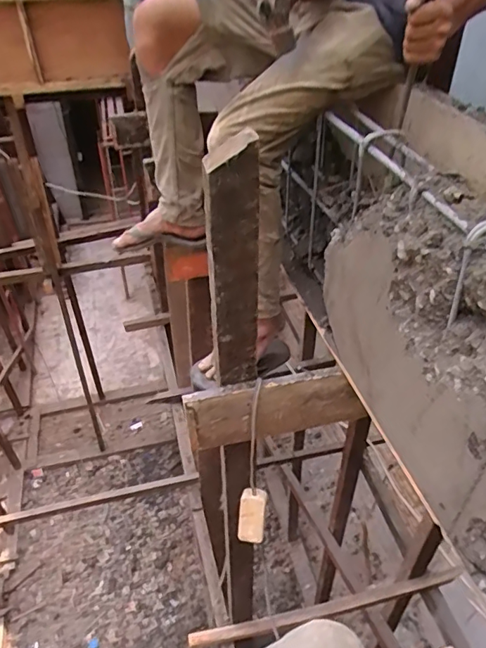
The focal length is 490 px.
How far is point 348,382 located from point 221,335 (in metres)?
0.271

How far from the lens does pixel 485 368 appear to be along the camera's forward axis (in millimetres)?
539

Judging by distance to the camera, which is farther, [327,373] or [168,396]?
[168,396]

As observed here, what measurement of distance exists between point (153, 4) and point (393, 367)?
0.733 m

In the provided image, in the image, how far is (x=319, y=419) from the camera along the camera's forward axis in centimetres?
95.3

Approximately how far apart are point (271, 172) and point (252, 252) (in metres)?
0.270

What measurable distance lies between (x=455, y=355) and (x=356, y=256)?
0.766 feet

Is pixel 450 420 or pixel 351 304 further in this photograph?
pixel 351 304

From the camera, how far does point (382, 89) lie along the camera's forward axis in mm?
844

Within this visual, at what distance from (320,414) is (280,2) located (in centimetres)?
69.7

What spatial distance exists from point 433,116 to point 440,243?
1.029ft

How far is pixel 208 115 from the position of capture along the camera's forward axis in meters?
1.085

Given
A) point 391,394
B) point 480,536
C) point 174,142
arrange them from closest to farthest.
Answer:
point 480,536, point 391,394, point 174,142

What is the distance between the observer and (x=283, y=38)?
77.0cm

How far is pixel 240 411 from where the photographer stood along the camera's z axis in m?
0.895

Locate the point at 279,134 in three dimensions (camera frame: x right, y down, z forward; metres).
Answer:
(0.063, -0.329, 0.842)

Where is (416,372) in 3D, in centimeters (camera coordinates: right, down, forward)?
(23.5, 6.6, 65.6)

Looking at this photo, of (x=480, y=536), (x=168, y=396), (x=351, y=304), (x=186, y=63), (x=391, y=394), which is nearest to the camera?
(x=480, y=536)

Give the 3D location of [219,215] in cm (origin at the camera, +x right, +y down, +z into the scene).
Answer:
(-3.1, -14.6, 65.5)

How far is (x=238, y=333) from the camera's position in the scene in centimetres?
79.7

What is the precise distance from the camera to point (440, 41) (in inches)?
27.80

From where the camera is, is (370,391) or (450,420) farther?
(370,391)

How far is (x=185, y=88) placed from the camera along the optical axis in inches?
38.61
